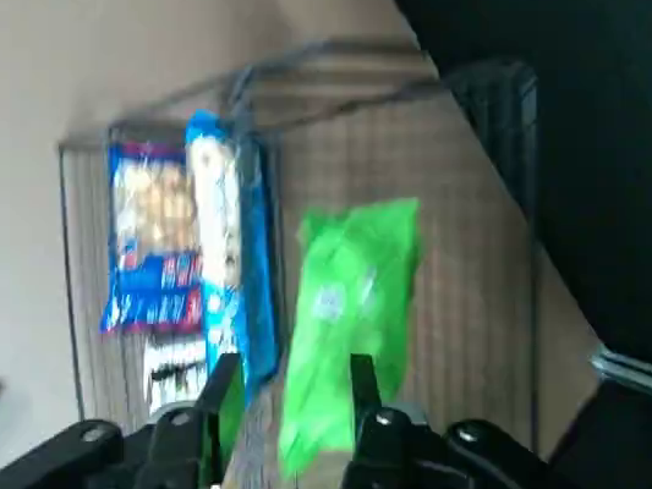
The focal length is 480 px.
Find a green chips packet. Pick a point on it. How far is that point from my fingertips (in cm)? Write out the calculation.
Where the fingertips would meet: at (298, 374), depth ≈ 15.6 cm
Green chips packet: at (348, 279), depth ≈ 20.8 cm
Ahead = object depth − fingertip depth = 20.8 − 15.6 = 5.2 cm
Right of the fingertips ≈ 1.9 cm
Down from the fingertips ≈ -2.4 cm
Distance = √(ahead² + right² + down²) = √(5.2² + 1.9² + (-2.4)²) = 6.0 cm
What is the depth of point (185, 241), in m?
0.50
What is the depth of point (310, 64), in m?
0.61
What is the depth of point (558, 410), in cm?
84.1
